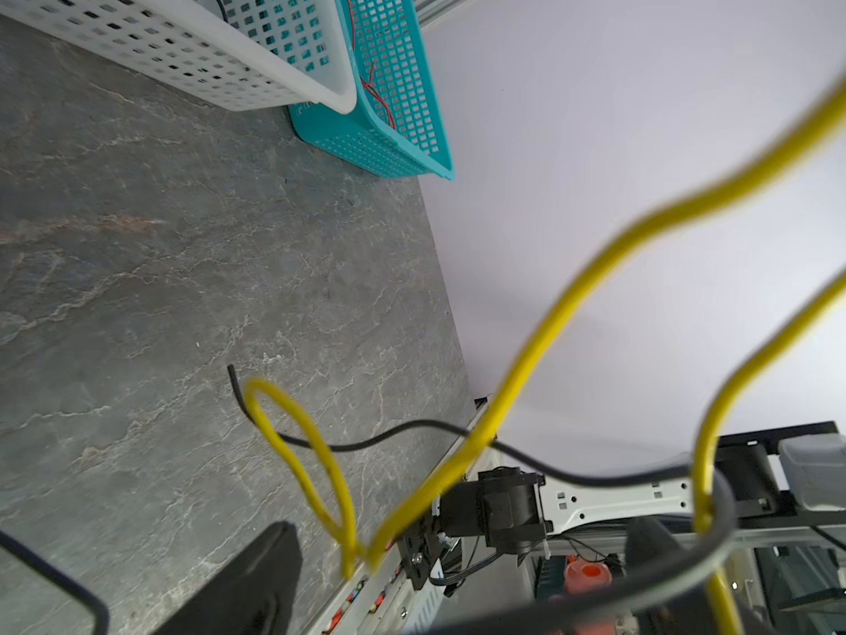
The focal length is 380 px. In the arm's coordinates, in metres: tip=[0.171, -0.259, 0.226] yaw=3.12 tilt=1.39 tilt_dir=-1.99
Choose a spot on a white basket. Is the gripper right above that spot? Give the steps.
White basket: pixel (165, 38)
Where the gripper would land: (9, 595)
Error right in the image ≈ -0.099 m (measured in the arm's xy plane; from this camera angle, the point appears right of the landing spot)
Error up in the image ≈ 0.247 m
Image right, in the arm's axes = (cos(yaw), sin(yaw)) = (cos(3.12), sin(3.12)) = (-1.000, 0.022)
Image up, in the arm's axes = (-sin(yaw), cos(yaw)) = (-0.022, -1.000)
Move = error right × image right + error up × image up = -0.099 × (-1.000, 0.022) + 0.247 × (-0.022, -1.000) = (0.094, -0.249) m
Goal = tip + move = (0.171, -0.259) + (0.094, -0.249) = (0.265, -0.508) m
Length of the move = √(0.094² + (-0.249)²) = 0.266 m
Lined up (within 0.02 m)? 0.266 ≥ 0.02, so no
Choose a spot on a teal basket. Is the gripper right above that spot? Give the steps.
Teal basket: pixel (406, 151)
Where the gripper would land: (9, 595)
Error right in the image ≈ 0.077 m
Error up in the image ≈ 0.384 m
Image right, in the arm's axes = (cos(yaw), sin(yaw)) = (cos(3.12), sin(3.12)) = (-1.000, 0.022)
Image up, in the arm's axes = (-sin(yaw), cos(yaw)) = (-0.022, -1.000)
Move = error right × image right + error up × image up = 0.077 × (-1.000, 0.022) + 0.384 × (-0.022, -1.000) = (-0.085, -0.382) m
Goal = tip + move = (0.171, -0.259) + (-0.085, -0.382) = (0.086, -0.641) m
Length of the move = √((-0.085)² + (-0.382)²) = 0.391 m
Lined up (within 0.02 m)? 0.391 ≥ 0.02, so no
